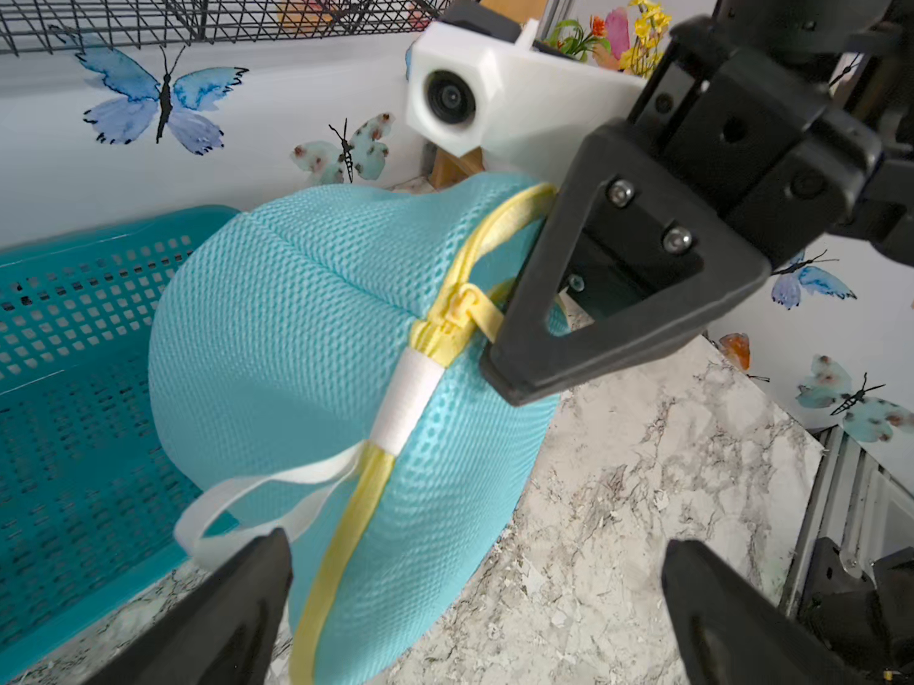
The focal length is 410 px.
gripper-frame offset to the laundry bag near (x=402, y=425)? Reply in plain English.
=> 0.7 inches left, 1.0 inches up and 0.5 inches forward, relative to the hand.
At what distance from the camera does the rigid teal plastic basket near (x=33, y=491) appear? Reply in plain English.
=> I'd estimate 12.5 inches.
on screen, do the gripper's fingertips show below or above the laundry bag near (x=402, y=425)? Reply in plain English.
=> The gripper's fingertips appear below the laundry bag near (x=402, y=425) in the photo.
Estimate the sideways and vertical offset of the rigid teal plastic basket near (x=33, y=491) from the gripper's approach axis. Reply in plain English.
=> The sideways and vertical offset from the gripper's axis to the rigid teal plastic basket near (x=33, y=491) is 13.3 inches left and 6.4 inches down.
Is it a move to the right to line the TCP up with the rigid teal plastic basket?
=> no
